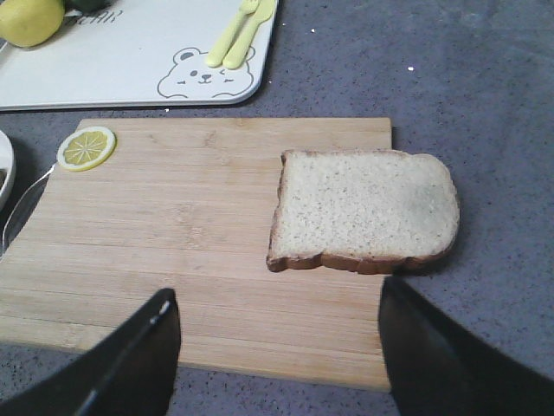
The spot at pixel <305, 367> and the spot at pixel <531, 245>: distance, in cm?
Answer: 19.4
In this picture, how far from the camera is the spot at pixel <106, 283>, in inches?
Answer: 13.5
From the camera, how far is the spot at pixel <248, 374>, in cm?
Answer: 29.3
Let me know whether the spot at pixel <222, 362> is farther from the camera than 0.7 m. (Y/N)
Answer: N
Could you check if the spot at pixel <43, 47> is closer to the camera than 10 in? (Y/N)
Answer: N
